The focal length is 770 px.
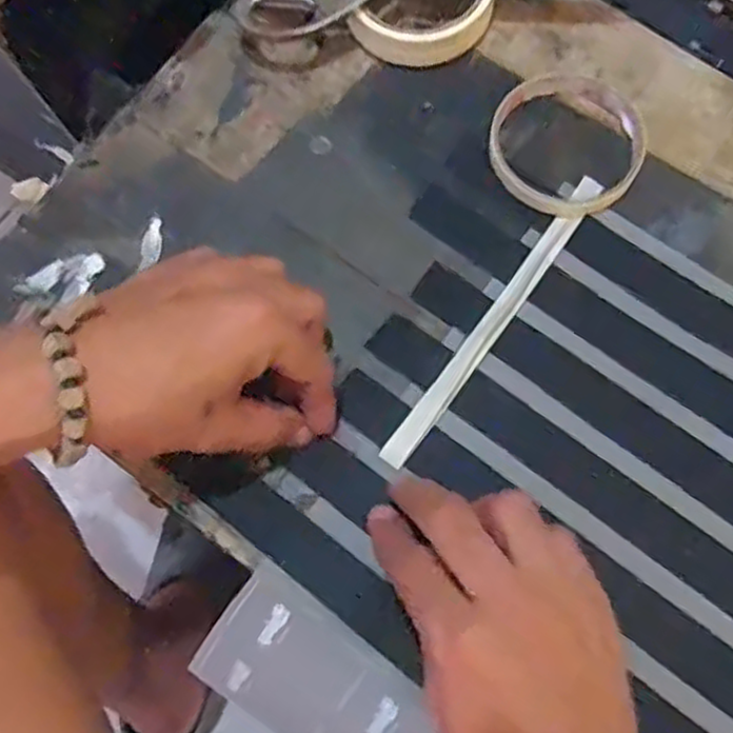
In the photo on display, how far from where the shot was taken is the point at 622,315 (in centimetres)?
40.6

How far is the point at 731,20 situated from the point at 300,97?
25.6cm

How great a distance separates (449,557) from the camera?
31.4 centimetres

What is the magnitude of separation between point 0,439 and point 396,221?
0.745 ft

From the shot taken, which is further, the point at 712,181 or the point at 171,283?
the point at 712,181

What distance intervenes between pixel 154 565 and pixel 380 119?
1.557ft

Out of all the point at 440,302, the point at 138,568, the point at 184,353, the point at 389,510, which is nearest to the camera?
the point at 184,353

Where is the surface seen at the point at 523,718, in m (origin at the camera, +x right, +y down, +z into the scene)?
(0.056, 0.124, 0.279)

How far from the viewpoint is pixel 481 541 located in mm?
313

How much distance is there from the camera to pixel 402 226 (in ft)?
1.367

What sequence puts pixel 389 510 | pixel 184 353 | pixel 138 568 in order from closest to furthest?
pixel 184 353 < pixel 389 510 < pixel 138 568

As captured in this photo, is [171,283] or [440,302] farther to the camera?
[440,302]

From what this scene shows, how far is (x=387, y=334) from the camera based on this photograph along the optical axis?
15.69 inches

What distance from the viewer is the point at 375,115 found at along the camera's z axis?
0.438m

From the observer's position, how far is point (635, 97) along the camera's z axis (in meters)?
0.433

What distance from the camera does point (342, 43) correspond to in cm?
45.2

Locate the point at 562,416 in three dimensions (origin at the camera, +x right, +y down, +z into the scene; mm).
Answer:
(104, 26, 410)

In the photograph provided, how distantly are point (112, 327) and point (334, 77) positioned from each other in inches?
9.20

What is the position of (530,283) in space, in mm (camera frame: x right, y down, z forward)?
(87, -44, 405)

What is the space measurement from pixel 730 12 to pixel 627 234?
0.519ft

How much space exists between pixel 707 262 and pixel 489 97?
152 millimetres

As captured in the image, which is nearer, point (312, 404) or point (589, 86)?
point (312, 404)

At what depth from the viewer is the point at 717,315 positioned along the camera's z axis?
0.396 metres
